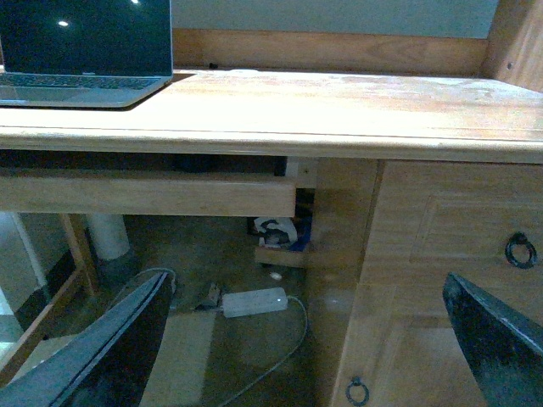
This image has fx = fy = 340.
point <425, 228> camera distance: 41.1 centimetres
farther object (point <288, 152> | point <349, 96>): point <349, 96>
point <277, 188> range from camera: 36.6 centimetres
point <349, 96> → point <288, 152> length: 23.9 centimetres
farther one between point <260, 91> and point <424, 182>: point <260, 91>
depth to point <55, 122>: 35.6 centimetres
